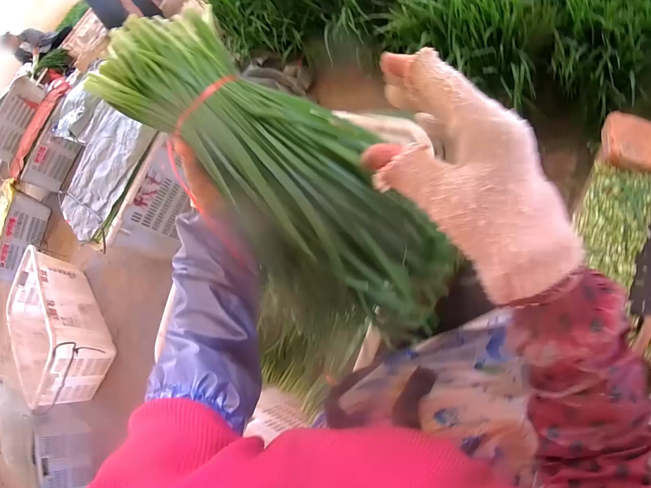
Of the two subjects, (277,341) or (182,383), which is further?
(277,341)

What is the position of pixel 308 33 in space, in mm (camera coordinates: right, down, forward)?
(-60, -749, 1052)

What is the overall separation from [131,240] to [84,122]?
1.891 ft

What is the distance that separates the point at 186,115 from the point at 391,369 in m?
0.368

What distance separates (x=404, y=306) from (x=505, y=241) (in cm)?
22.4

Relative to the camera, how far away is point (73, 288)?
4.067 feet

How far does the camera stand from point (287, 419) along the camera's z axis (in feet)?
2.199

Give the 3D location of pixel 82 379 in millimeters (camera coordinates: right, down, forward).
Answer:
(-960, 526, 1023)

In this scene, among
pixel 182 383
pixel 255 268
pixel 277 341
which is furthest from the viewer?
pixel 277 341

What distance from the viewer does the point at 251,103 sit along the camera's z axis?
30.2cm

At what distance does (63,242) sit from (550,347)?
226.7 cm

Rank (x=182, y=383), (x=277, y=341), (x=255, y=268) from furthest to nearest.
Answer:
(x=277, y=341)
(x=255, y=268)
(x=182, y=383)

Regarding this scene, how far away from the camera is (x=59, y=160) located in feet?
5.628

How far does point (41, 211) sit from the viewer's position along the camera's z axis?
173.6 centimetres

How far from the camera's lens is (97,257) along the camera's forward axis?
1.399 m

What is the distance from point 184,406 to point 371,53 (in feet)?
3.744

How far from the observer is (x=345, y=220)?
34.1cm

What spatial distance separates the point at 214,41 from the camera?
1.021 feet

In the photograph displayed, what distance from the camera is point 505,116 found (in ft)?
0.513

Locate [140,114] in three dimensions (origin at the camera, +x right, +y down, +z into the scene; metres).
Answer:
(-0.181, -0.129, 0.285)

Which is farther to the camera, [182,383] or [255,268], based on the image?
[255,268]

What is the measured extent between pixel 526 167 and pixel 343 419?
32.3 cm
